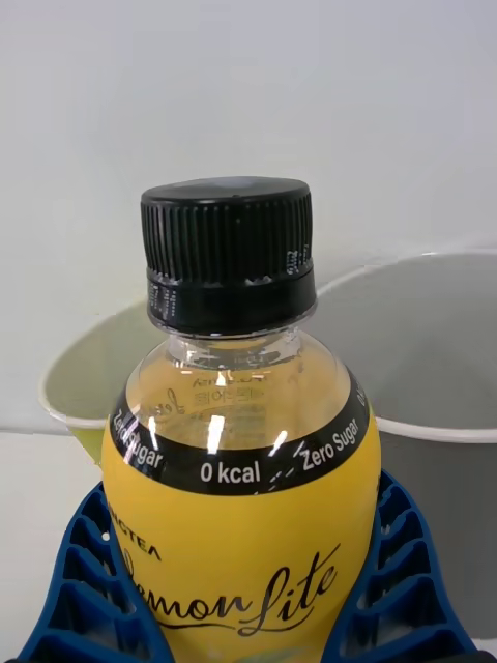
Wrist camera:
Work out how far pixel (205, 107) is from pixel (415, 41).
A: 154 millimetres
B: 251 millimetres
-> A
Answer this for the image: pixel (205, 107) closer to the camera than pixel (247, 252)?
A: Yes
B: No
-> B
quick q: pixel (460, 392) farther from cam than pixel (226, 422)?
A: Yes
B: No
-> A
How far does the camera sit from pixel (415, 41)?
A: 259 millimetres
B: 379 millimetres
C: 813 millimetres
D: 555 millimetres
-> A
